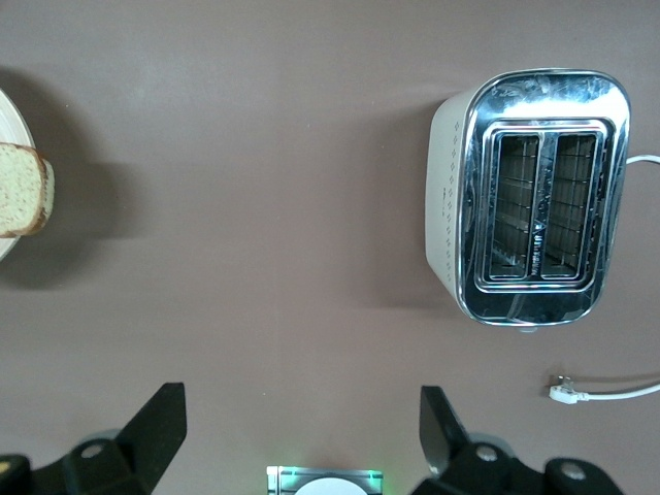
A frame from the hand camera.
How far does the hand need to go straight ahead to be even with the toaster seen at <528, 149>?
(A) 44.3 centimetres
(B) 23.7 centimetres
B
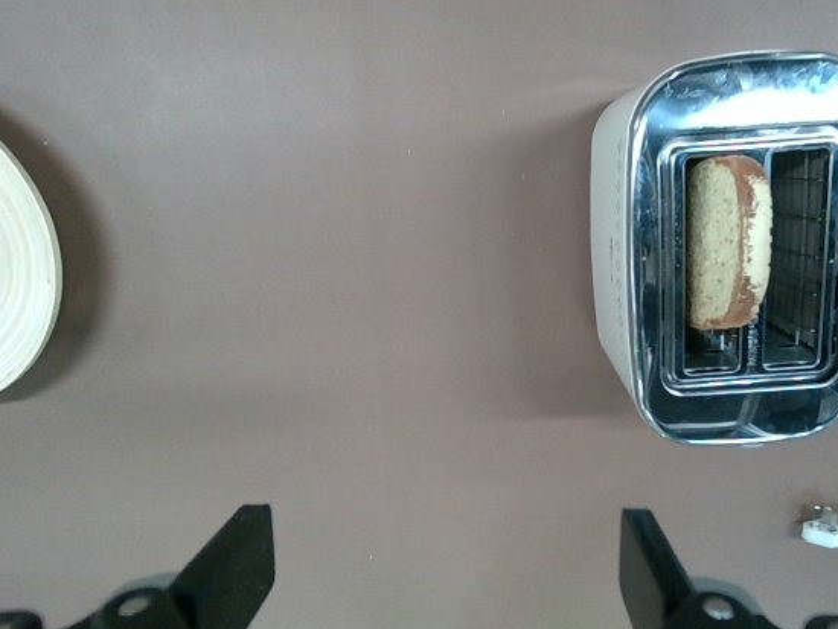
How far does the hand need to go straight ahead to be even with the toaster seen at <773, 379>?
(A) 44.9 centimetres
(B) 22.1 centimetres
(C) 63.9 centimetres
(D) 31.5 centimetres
B
